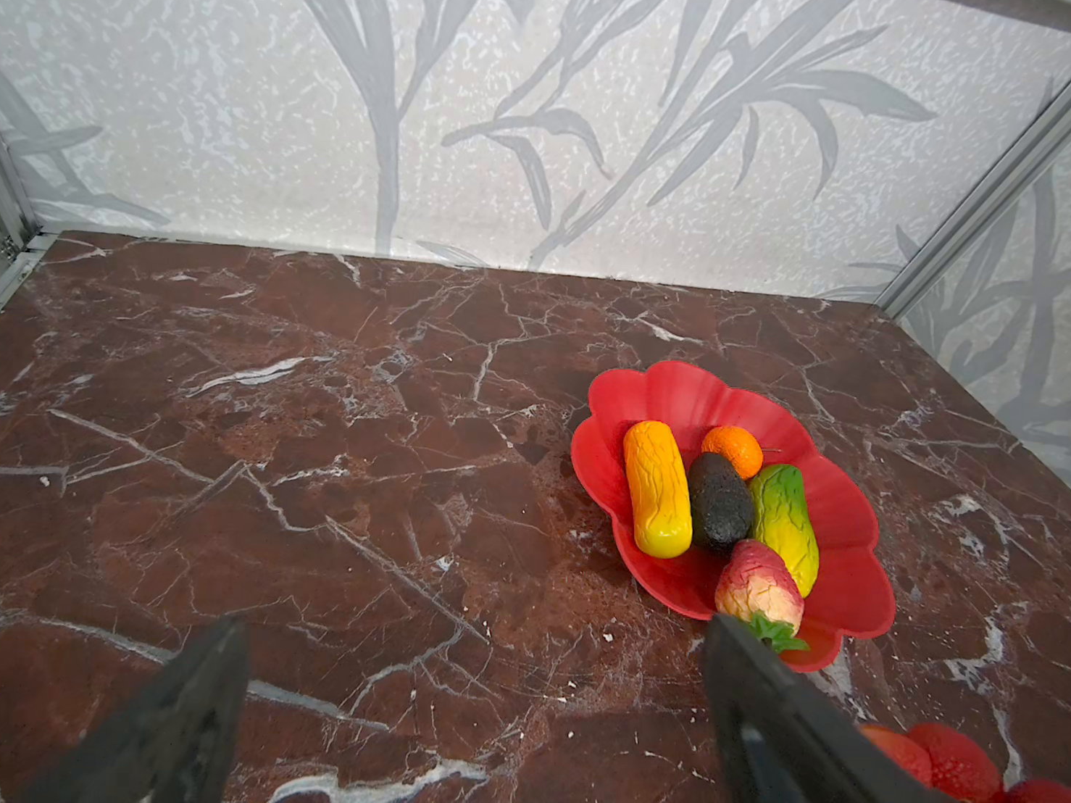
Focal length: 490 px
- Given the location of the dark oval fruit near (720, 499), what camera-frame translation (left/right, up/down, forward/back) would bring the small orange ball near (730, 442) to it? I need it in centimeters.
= left 3.6, down 3.4, back 5.3
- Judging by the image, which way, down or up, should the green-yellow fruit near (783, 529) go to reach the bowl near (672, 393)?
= up
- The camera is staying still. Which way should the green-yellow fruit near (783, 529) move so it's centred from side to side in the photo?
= left
